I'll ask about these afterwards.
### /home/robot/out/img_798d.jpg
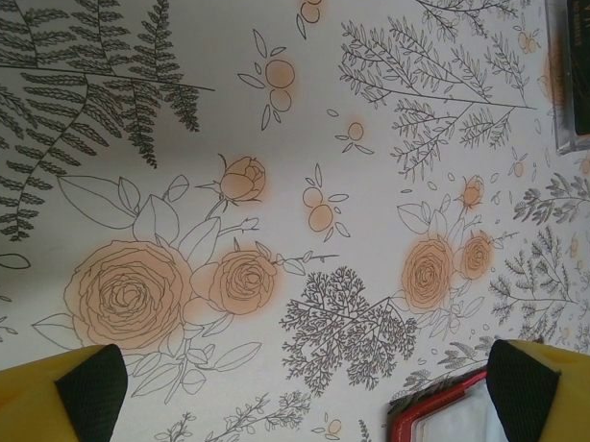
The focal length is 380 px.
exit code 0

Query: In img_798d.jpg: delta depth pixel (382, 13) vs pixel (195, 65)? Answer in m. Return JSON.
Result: {"estimate_m": 0.038}
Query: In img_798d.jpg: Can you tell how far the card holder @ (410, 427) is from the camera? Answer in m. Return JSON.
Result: {"estimate_m": 0.195}
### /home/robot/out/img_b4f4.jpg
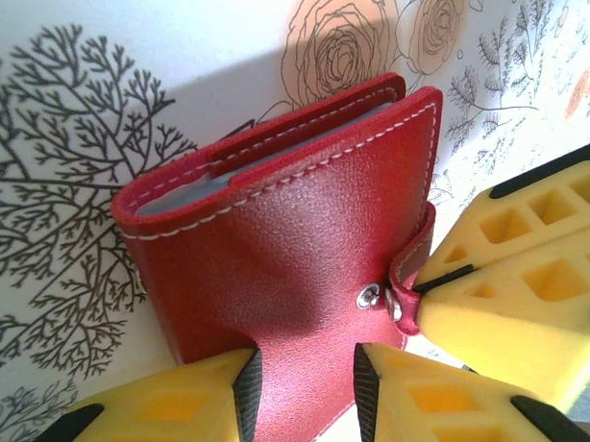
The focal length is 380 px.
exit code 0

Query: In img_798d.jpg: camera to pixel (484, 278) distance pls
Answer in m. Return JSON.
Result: {"estimate_m": 0.228}
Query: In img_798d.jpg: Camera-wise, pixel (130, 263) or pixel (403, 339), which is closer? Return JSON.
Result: {"estimate": "pixel (130, 263)"}
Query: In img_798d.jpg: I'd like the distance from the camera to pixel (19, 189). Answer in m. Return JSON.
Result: {"estimate_m": 0.110}
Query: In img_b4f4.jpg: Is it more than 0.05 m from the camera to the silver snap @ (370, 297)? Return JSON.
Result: {"estimate": true}
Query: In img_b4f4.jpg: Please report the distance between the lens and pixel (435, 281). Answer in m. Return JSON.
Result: {"estimate_m": 0.094}
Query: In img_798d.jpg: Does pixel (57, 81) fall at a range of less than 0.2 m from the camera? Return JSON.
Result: {"estimate": true}
